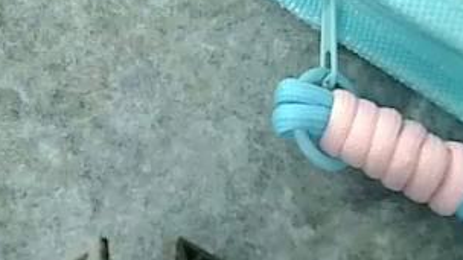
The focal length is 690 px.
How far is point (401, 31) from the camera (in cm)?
15.3
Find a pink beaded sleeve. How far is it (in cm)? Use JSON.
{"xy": [399, 148], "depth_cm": 14.0}
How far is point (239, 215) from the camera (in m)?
0.154
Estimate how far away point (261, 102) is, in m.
0.161
